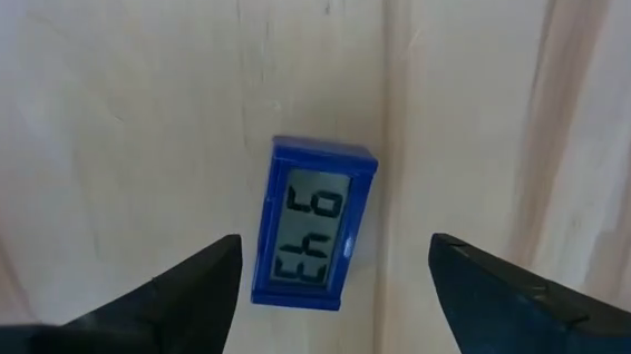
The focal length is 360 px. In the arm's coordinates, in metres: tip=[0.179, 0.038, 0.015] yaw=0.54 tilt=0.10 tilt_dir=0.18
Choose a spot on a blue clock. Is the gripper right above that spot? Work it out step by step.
Blue clock: pixel (313, 223)
Going straight down, the gripper lands at: (331, 226)
Offset right in the picture ~ -0.006 m
Offset up in the picture ~ 0.001 m
Picture right, in the arm's axes = (cos(yaw), sin(yaw)) = (cos(0.54), sin(0.54)) = (0.858, 0.514)
Picture up, in the arm's axes = (-sin(yaw), cos(yaw)) = (-0.514, 0.858)
Move = offset right * picture right + offset up * picture up = -0.006 * (0.858, 0.514) + 0.001 * (-0.514, 0.858) = (-0.006, -0.002) m
Goal = tip + move = (0.179, 0.038) + (-0.006, -0.002) = (0.173, 0.036) m
Length of the move = sqrt((-0.006)**2 + (-0.002)**2) = 0.006 m
Lined up (within 0.02 m)? 0.006 < 0.02, so yes
